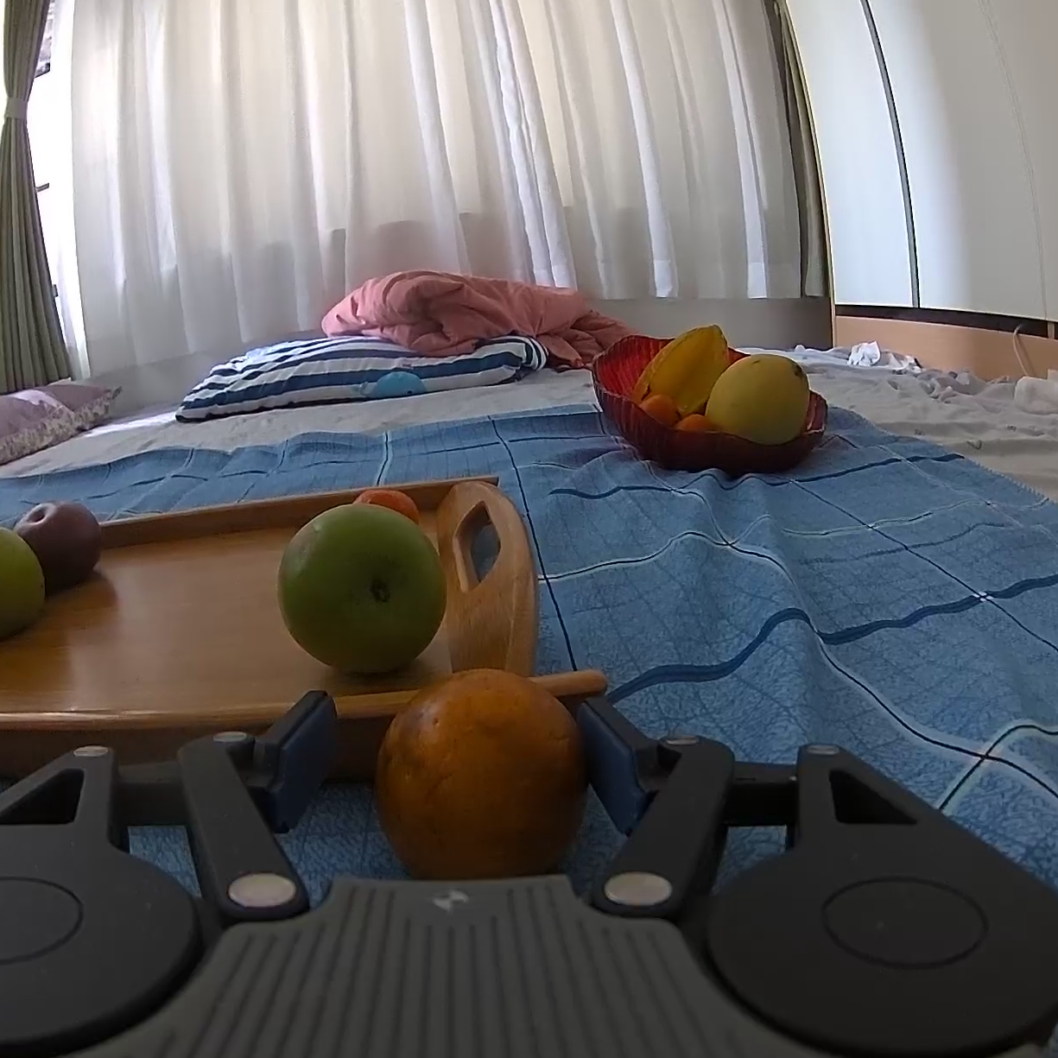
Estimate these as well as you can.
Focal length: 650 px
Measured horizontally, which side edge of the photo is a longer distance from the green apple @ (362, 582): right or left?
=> right
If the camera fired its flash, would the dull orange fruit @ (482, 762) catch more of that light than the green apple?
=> yes
